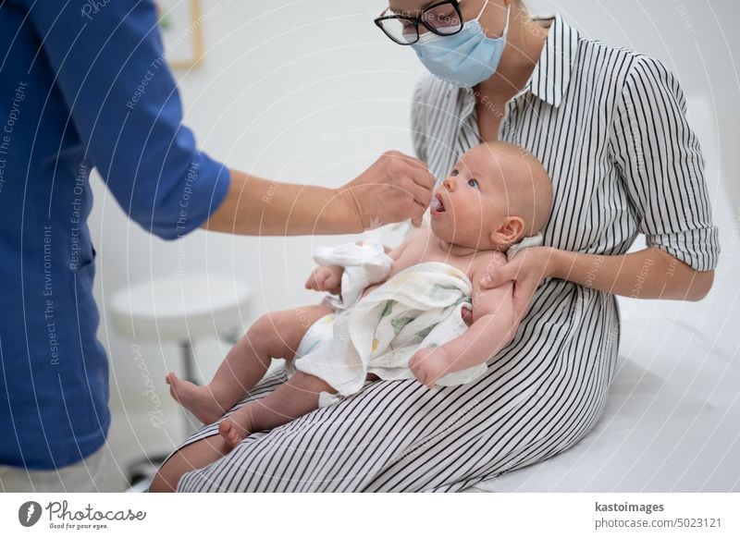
### which one closer to camera, the spot at pixel (x=13, y=94) or the spot at pixel (x=353, y=88)? Reply in plain English.
Going with the spot at pixel (x=13, y=94).

### Which is nearest the camera out of the baby @ (x=394, y=306) and the spot at pixel (x=143, y=161)? Reply in plain English.
Closer: the spot at pixel (x=143, y=161)

### How far does the white muslin cloth @ (x=386, y=319) lie from the point of view of this shot? No need to be exact. Reply in plain English.
I'd estimate 1.3 metres.

